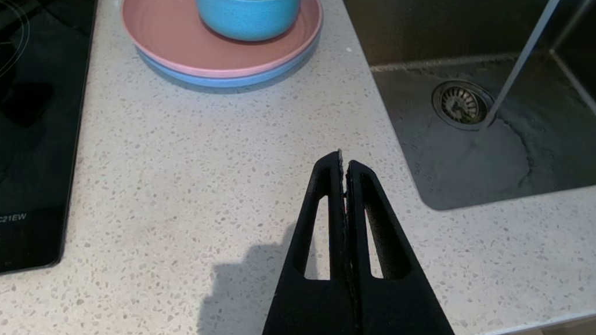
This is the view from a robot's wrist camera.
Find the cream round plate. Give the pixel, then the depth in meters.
I don't see the cream round plate anywhere in the frame.

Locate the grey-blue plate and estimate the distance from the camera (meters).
column 221, row 82, 0.329 meters

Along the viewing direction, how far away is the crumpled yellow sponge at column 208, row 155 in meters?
I don't see any crumpled yellow sponge in this image.

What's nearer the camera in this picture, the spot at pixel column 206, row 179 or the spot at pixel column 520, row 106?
The spot at pixel column 206, row 179 is in front.

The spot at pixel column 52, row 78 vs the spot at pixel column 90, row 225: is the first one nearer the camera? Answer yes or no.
No.

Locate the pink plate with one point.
column 164, row 22

